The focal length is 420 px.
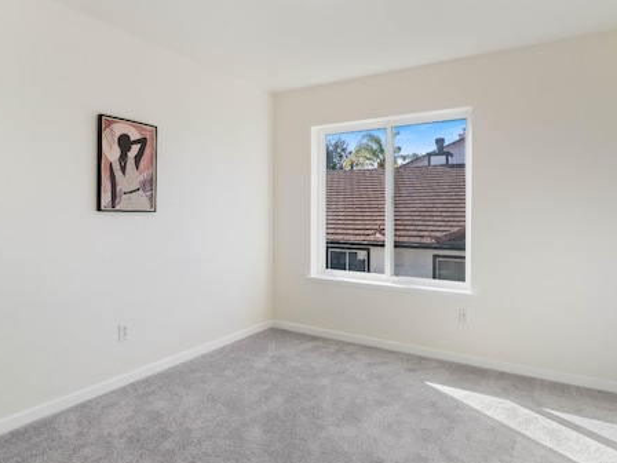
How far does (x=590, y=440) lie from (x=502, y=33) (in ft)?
8.41

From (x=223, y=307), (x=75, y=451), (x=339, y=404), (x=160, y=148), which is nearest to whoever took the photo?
(x=75, y=451)

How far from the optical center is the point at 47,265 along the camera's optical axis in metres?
2.55

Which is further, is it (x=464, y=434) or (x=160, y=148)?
(x=160, y=148)

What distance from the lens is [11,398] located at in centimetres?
241

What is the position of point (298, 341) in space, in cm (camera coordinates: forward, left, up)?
(402, 10, -104)

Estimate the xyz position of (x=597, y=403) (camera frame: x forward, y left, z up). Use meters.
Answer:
(2.70, -1.84, -1.09)

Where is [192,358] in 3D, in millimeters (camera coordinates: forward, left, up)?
(3522, 964, -1052)

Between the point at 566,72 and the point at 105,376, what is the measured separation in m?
3.86

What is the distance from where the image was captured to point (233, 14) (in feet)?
8.57

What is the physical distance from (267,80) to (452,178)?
6.39 feet

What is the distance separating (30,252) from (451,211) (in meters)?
3.10

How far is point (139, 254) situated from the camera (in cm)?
310

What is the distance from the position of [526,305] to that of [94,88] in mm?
3436

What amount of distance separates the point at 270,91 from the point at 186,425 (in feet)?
10.5

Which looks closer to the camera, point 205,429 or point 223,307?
point 205,429

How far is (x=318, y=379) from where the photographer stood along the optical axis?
310 cm

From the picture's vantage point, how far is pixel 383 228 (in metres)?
3.97

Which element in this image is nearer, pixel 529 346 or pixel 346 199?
pixel 529 346

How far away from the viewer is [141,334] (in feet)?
10.3

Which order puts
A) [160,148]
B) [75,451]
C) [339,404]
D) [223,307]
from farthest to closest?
[223,307], [160,148], [339,404], [75,451]

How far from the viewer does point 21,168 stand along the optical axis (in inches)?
94.8

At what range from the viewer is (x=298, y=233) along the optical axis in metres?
4.31
